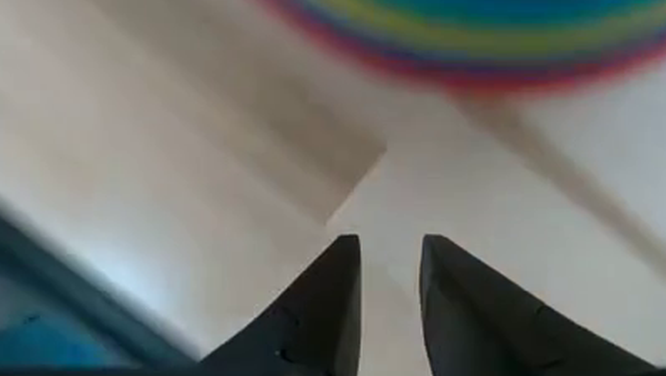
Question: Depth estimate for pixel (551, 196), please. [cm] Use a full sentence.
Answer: From where the picture was taken, pixel (551, 196) is about 12.1 cm away.

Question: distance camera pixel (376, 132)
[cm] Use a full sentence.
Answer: The range from the camera to pixel (376, 132) is 12.3 cm.

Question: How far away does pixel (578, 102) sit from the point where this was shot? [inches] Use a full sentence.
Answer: Seen from the camera, pixel (578, 102) lies at a depth of 4.5 in.

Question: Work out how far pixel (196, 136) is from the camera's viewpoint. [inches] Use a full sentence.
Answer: From where the picture was taken, pixel (196, 136) is about 5.1 in away.

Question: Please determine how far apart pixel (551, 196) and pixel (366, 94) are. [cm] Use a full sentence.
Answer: The Euclidean distance from pixel (551, 196) to pixel (366, 94) measures 4.7 cm.

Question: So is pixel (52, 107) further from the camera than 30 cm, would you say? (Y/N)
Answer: N.

